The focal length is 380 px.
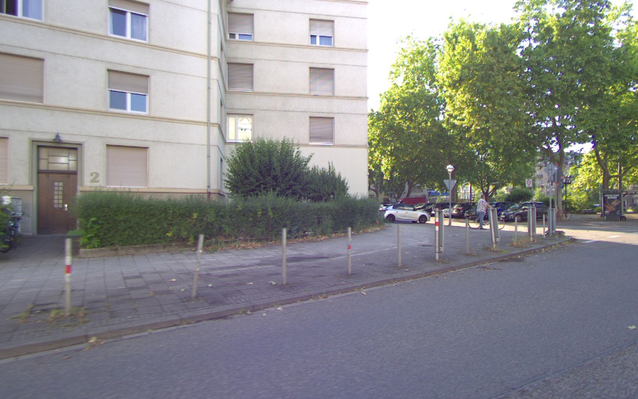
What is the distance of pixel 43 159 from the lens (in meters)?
14.8

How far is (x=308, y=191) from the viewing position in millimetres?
15864

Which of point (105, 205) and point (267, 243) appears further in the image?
point (267, 243)

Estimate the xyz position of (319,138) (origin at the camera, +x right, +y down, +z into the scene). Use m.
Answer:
(0.04, -3.73, 24.30)

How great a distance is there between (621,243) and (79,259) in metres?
15.7

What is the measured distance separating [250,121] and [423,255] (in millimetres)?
16885

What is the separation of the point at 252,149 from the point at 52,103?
7915 millimetres

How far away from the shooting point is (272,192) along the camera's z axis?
14757mm

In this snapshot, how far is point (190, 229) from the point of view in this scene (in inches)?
420

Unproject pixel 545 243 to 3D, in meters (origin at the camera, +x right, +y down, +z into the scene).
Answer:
(7.41, 1.36, 12.55)

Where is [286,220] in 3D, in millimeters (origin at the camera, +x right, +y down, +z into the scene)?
(-1083, 686, 12821)

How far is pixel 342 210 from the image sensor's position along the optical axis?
50.9 feet

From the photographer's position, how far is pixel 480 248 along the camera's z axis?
419 inches

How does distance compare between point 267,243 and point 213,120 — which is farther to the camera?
point 213,120

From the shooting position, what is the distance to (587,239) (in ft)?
44.1

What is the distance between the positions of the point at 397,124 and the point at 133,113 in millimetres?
34883

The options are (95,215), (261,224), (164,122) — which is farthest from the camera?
(164,122)

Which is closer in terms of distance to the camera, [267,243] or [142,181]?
[267,243]

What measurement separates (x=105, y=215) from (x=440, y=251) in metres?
8.49

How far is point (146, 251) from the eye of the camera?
31.6ft

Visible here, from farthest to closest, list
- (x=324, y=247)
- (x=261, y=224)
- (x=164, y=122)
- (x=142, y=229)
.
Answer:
(x=164, y=122) → (x=261, y=224) → (x=324, y=247) → (x=142, y=229)

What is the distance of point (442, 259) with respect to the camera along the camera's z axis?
8.93m

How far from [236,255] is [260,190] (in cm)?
355
